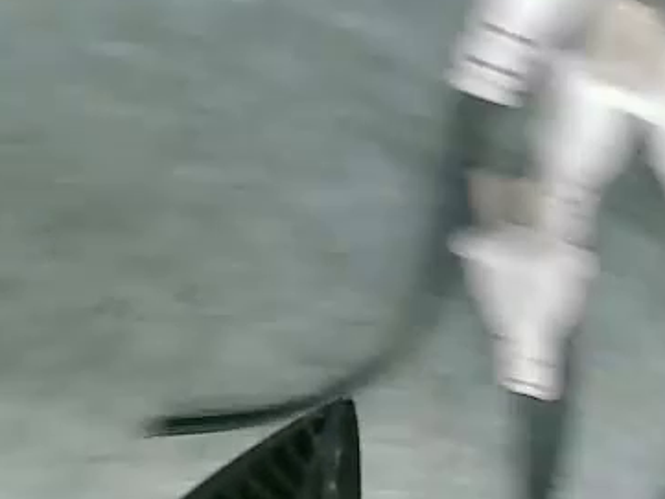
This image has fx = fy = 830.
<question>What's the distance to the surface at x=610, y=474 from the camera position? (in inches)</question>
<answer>8.8</answer>
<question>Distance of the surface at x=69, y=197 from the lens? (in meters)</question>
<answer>0.186</answer>
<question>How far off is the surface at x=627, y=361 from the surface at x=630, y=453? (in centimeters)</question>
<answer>3.0</answer>
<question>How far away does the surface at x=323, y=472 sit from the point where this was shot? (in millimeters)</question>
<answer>114</answer>
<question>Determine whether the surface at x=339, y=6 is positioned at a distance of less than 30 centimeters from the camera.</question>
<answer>Yes.</answer>
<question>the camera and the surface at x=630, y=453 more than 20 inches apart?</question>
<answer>No.</answer>
